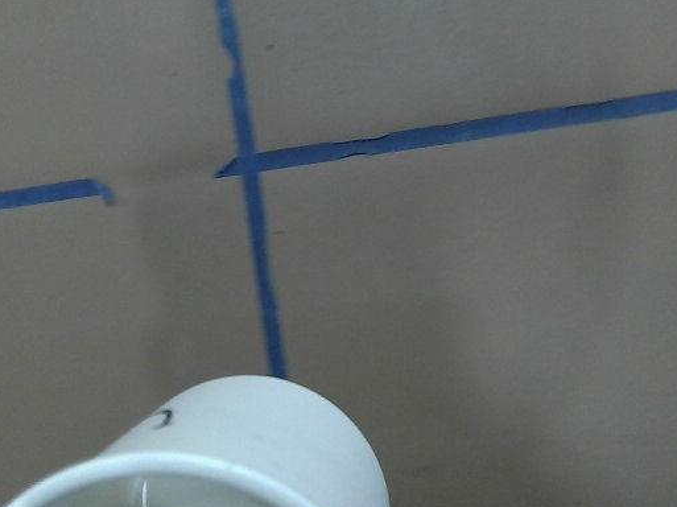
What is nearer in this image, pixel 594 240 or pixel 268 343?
pixel 594 240

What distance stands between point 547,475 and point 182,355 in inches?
7.94

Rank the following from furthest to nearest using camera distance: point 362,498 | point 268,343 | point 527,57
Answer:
point 268,343 → point 527,57 → point 362,498

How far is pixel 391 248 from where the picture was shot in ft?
1.03

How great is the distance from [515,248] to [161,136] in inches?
7.63

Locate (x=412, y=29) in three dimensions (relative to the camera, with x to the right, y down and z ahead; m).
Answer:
(0.037, -0.111, 0.307)

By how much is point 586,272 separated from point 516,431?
88 mm

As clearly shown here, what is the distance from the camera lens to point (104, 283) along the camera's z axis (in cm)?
33.7

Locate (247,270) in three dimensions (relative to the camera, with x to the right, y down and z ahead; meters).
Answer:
(-0.049, 0.009, 0.325)

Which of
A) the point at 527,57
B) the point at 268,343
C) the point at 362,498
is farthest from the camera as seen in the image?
the point at 268,343

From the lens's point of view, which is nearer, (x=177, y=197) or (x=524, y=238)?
(x=524, y=238)

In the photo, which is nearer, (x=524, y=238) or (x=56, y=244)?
(x=524, y=238)

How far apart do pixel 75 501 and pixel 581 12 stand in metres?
0.29

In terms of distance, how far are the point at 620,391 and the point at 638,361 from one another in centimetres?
1.7

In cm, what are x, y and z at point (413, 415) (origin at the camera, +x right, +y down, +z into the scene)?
(3.9, 8.5, 31.8)

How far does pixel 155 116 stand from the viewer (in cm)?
32.7

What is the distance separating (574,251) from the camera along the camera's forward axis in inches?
11.90

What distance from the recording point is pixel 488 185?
306mm

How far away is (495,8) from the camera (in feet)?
0.99

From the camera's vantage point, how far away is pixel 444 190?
0.31 metres

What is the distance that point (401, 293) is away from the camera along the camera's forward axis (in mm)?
315

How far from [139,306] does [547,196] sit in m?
0.22

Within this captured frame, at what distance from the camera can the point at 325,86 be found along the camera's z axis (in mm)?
314
